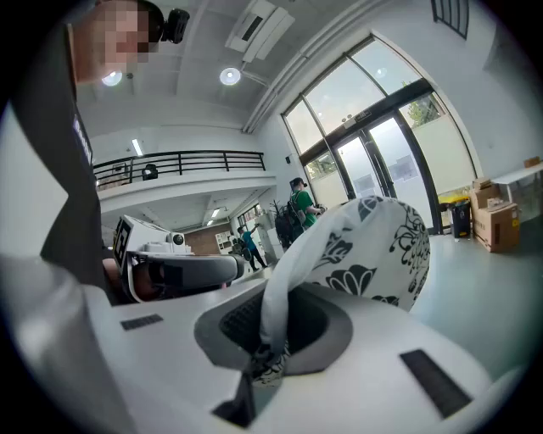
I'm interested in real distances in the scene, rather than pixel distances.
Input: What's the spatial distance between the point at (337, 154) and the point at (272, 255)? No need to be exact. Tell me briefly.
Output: Best guess: 344 centimetres.
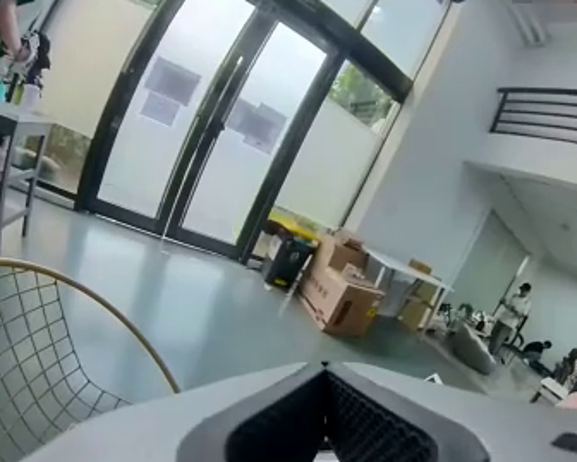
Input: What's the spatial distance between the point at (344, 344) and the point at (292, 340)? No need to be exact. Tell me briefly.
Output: Best guess: 50 centimetres.
